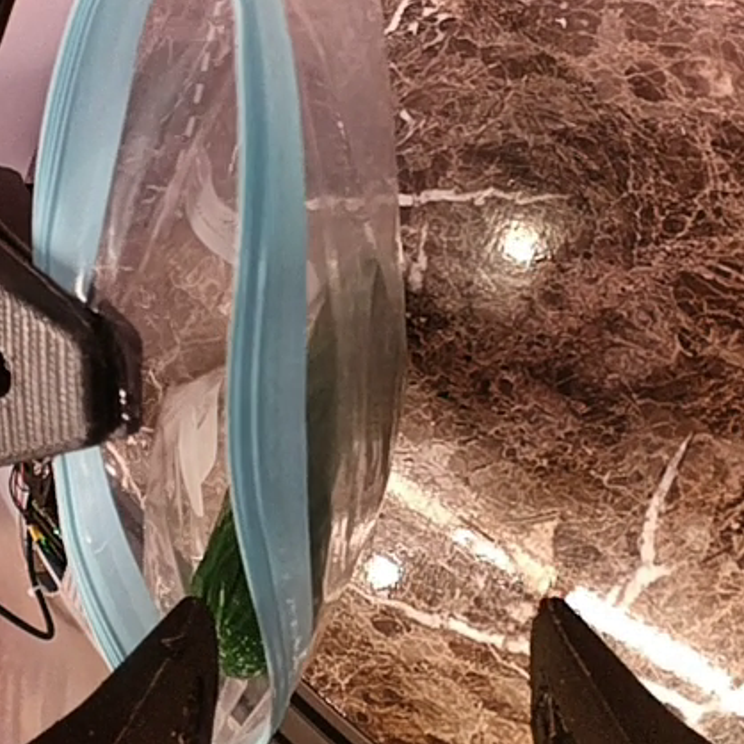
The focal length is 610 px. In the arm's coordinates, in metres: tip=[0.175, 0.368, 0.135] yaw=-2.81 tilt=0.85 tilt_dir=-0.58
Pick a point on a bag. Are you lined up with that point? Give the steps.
Bag: pixel (278, 223)
Where the gripper would land if lowered straight down: (583, 526)
Offset right in the image ≈ 0.010 m (measured in the arm's xy plane; from this camera angle, the point appears left of the landing spot)
Offset up in the image ≈ 0.059 m
Image right, in the arm's axes = (cos(yaw), sin(yaw)) = (cos(-2.81), sin(-2.81)) = (-0.946, -0.326)
Image up, in the arm's axes = (-sin(yaw), cos(yaw)) = (0.326, -0.946)
Move = offset right × image right + offset up × image up = 0.010 × (-0.946, -0.326) + 0.059 × (0.326, -0.946) = (0.010, -0.059) m
Target = tip + move = (0.175, 0.368) + (0.010, -0.059) = (0.185, 0.309) m
Distance to move = √(0.010² + (-0.059)²) = 0.060 m
Lined up (within 0.02 m)? 0.060 ≥ 0.02, so no
